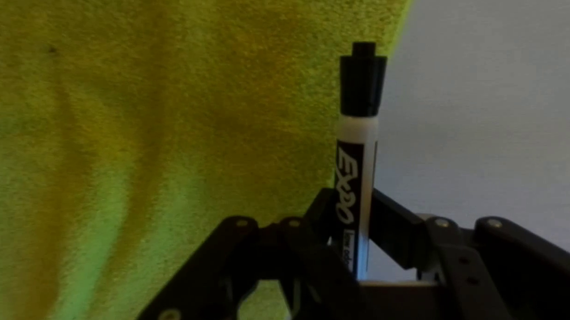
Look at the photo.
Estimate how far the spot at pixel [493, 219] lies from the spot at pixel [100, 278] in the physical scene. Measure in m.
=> ~0.221 meters
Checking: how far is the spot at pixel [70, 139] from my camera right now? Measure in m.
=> ~0.183 meters
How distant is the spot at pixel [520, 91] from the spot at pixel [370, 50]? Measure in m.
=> ~0.090 meters
